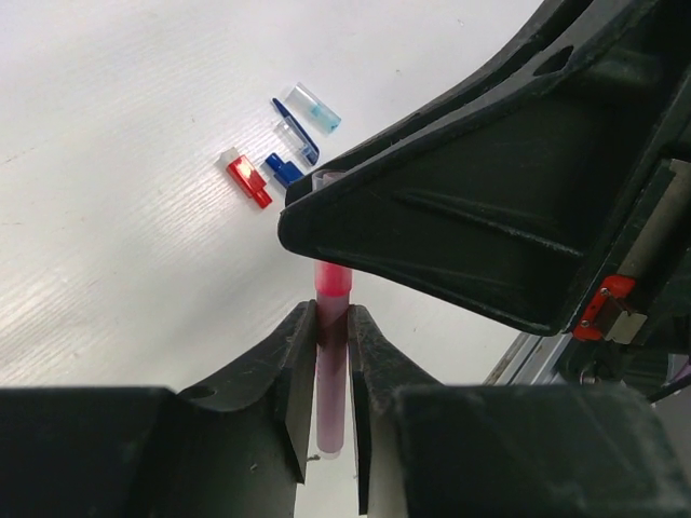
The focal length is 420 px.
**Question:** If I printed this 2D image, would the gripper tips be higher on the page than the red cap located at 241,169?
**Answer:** No.

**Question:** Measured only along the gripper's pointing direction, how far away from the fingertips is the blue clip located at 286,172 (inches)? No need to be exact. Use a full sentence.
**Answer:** Projected onto the approach axis, the distance from the fingertips to the blue clip located at 286,172 comes to 5 inches.

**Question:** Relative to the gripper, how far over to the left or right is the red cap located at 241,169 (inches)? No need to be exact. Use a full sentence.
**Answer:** The left-right offset of the red cap located at 241,169 with respect to the end effector is 2 inches to the left.

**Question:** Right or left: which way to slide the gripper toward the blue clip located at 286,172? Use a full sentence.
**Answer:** In this image, the blue clip located at 286,172 sits on the gripper's left.

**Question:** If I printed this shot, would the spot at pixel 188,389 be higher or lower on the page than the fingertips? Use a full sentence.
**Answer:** In the shot, the spot at pixel 188,389 appears lower than the fingertips.

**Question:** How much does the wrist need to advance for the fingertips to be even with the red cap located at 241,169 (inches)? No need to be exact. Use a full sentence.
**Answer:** Projected onto the approach axis, the distance from the fingertips to the red cap located at 241,169 comes to 5 inches.

